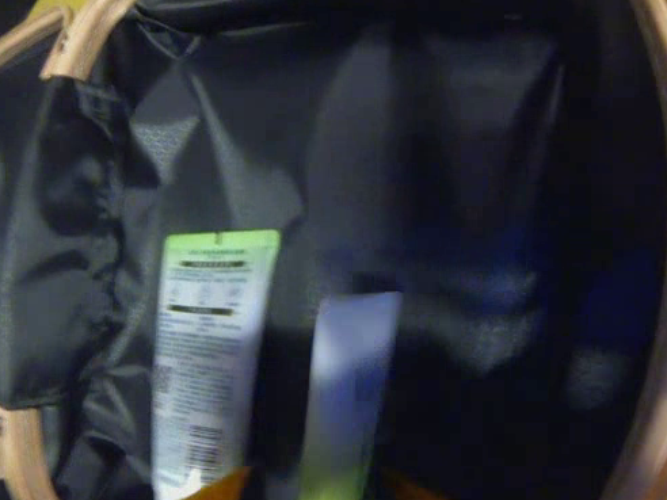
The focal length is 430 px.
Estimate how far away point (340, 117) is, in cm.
15.4
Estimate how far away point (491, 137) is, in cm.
13.2
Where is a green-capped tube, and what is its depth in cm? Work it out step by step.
Pixel: (342, 432)
Edge pixels: (305, 424), (375, 437)
Size in pixels = √((375 − 305)² + (437 − 424)²) = 71 px
Real size ≈ 2.1 cm
Distance = focal length × real size / size in pixels = 430 × 2.1 / 71 = 12.7 cm
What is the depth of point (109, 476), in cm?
18.8
